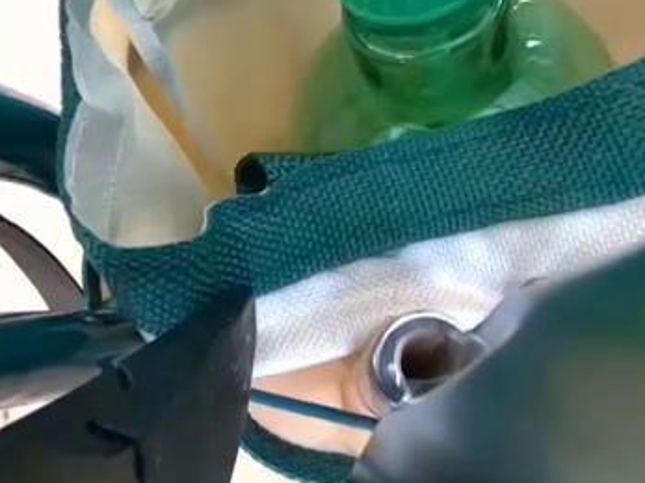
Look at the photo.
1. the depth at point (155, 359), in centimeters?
~7.7 centimeters.
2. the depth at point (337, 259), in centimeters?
~10.0 centimeters.
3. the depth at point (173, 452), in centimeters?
~6.9 centimeters.
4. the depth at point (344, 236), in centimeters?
~9.9 centimeters.
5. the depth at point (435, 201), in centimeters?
~9.9 centimeters.
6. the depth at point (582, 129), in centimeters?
~9.7 centimeters.
